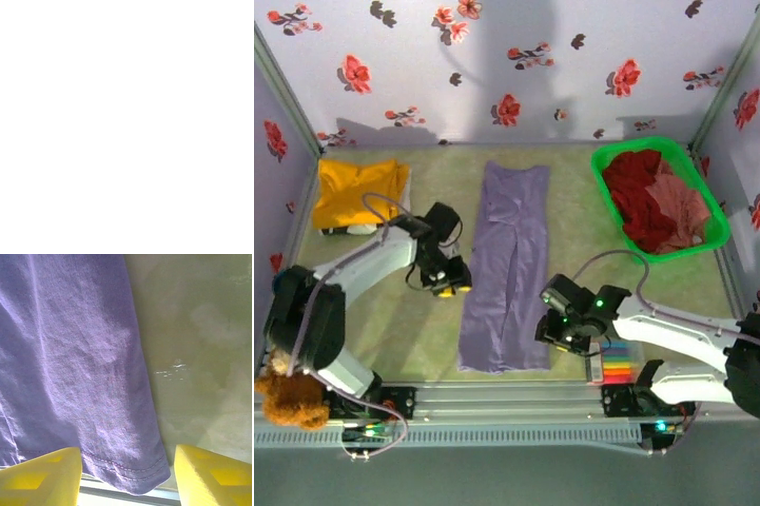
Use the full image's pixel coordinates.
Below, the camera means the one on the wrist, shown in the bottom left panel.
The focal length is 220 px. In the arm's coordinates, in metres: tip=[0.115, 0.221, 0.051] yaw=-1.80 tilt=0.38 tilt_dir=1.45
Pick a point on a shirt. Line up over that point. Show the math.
Shirt: at (54, 346)
Spot straight below the gripper: (150, 409)
Error right in the picture ~ -0.053 m
Error up in the picture ~ 0.032 m
Picture right, in the arm's axes = (cos(yaw), sin(yaw)) = (cos(-1.80), sin(-1.80)) = (-0.227, -0.974)
Picture up, in the arm's axes = (-sin(yaw), cos(yaw)) = (0.974, -0.227)
Move = error right * picture right + error up * picture up = -0.053 * (-0.227, -0.974) + 0.032 * (0.974, -0.227) = (0.043, 0.044) m
New position = tip + move = (0.115, 0.221) + (0.043, 0.044) = (0.158, 0.265) m
Length of the move = sqrt(0.043**2 + 0.044**2) = 0.062 m
Already lined up (within 0.02 m)? 0.062 >= 0.02, so no
